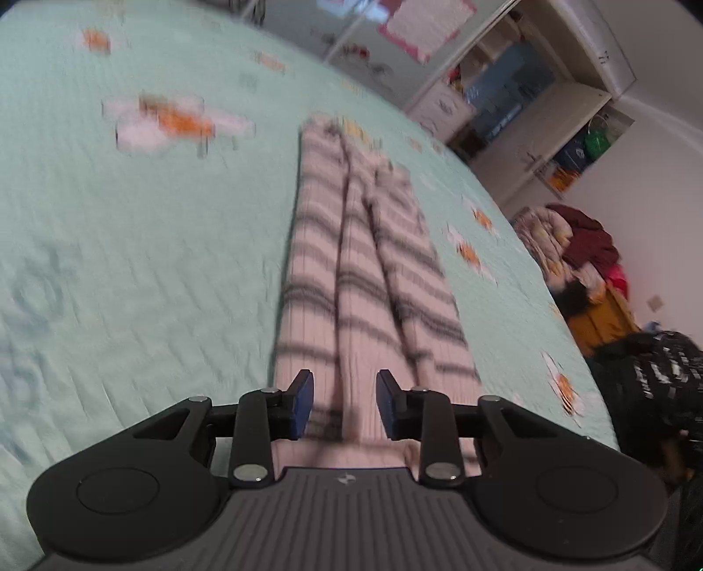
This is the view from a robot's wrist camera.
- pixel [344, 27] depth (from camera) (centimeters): 163.1
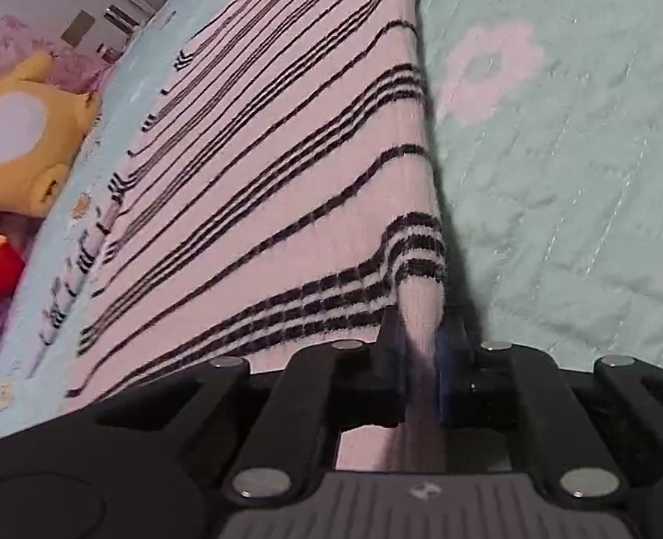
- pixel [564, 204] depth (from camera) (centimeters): 13.8
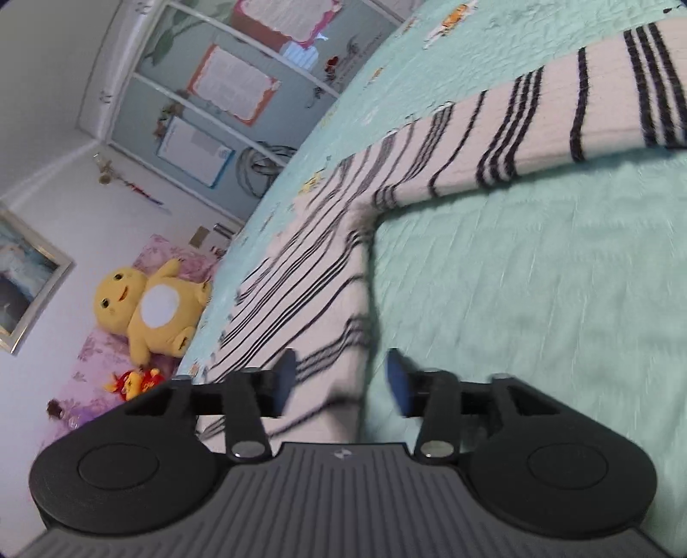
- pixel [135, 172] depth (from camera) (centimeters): 216.8
